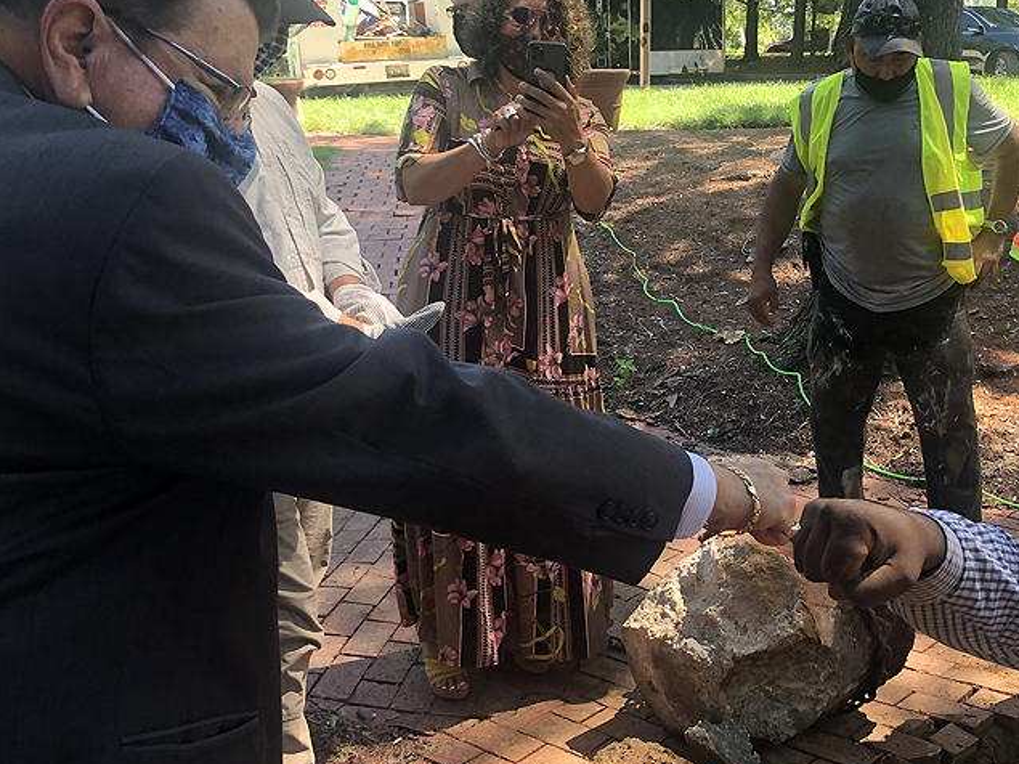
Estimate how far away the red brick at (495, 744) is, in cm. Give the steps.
Edge pixels: (456, 733), (544, 744)
Physical size ≈ 27.3 cm
Size in pixels = √((544 - 456)² + (744 - 733)²) = 89 px
Focal length ≈ 1200 px
Depth = focal length · physical size / size in pixels = 1200 · 27.3 / 89 = 368.1 cm
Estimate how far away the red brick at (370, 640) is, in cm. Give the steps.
Edge pixels: (343, 651), (398, 626)
Physical size ≈ 22.1 cm
Size in pixels = √((398 - 343)² + (651 - 626)²) = 60 px
Depth = focal length · physical size / size in pixels = 1200 · 22.1 / 60 = 442.0 cm
